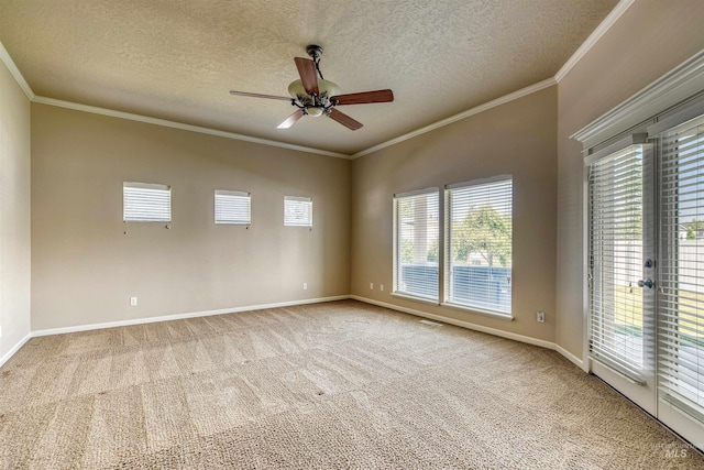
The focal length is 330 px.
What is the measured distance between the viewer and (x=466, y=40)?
3.00 m

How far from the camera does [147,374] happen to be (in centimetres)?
311

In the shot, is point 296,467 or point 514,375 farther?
point 514,375

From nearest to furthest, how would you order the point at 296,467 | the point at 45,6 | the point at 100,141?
the point at 296,467
the point at 45,6
the point at 100,141

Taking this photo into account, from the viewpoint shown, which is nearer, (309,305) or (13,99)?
(13,99)

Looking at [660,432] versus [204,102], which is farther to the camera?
[204,102]

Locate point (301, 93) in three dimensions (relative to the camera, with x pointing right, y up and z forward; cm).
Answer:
(-47, 132, 306)

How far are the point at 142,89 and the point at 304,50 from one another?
229 centimetres

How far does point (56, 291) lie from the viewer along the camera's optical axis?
4.41 meters

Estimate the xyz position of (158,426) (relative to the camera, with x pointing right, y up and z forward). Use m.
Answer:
(-1.32, -1.31, 2.25)

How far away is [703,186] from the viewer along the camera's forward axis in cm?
195

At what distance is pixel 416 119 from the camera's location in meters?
4.95

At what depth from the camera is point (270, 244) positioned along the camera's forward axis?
20.0ft

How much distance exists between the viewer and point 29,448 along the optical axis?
78.9 inches

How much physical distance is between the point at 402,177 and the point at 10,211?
5.17 metres

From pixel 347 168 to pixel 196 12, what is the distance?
4571 mm

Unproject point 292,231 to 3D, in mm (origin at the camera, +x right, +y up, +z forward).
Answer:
(-1161, 64, 6359)

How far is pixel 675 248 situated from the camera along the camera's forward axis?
2.17m

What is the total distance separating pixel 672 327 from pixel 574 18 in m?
2.47

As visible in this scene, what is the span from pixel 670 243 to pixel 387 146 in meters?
4.54

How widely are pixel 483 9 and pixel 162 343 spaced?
15.7 ft

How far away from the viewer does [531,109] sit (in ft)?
13.0

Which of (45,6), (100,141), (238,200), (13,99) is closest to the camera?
(45,6)
